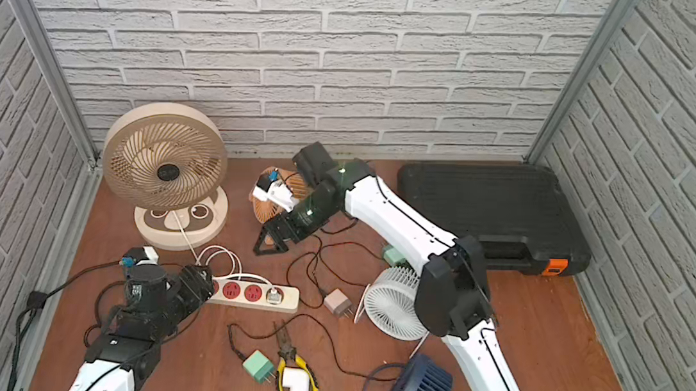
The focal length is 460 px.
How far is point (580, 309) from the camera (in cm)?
96.2
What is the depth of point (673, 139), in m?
0.815
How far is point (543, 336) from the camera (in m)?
0.927
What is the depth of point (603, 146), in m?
0.998
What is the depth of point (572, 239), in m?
0.979
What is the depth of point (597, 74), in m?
1.016
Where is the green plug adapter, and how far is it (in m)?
(257, 365), 0.858 m
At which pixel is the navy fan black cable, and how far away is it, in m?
(391, 363), 0.886 m
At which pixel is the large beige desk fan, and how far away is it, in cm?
(168, 161), 87.1 cm
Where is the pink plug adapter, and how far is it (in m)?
(337, 302), 0.946 m
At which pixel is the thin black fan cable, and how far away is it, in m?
(243, 357), 0.878 m
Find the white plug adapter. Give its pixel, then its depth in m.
(297, 379), 0.842 m
